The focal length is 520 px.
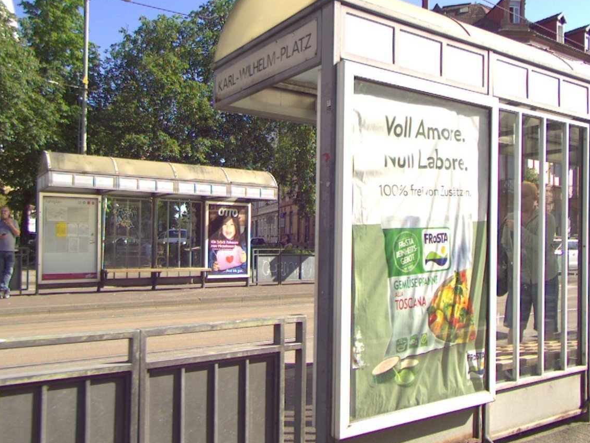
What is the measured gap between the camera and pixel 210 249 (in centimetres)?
1287

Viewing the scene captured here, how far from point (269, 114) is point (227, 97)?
57 centimetres

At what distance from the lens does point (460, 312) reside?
127 inches

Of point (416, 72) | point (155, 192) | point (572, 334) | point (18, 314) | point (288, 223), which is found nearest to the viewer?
point (416, 72)

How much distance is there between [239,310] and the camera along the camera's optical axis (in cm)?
989

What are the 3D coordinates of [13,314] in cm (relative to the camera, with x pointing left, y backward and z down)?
(478, -840, 152)

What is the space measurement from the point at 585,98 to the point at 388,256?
244cm

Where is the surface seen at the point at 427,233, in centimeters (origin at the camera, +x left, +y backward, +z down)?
(-77, -308, 7)

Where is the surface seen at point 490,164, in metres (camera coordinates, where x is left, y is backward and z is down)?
(-1.22, -3.36, -0.35)

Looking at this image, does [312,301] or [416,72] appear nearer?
[416,72]

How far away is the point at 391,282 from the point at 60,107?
73.0 ft

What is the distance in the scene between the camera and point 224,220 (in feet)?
43.1

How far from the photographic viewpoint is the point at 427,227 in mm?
3048

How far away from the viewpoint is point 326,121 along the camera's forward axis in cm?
268

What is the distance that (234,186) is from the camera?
1189cm

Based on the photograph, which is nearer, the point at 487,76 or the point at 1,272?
the point at 487,76

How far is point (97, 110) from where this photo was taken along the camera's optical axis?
981 inches

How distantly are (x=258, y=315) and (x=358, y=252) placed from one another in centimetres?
692

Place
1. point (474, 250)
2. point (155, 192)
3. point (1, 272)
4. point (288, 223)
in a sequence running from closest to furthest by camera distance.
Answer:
point (474, 250), point (1, 272), point (155, 192), point (288, 223)

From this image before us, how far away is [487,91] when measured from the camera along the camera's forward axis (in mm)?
3457

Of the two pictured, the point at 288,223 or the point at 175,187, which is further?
the point at 288,223

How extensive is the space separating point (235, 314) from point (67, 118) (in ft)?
58.6

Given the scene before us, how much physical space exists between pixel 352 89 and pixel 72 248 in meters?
9.72
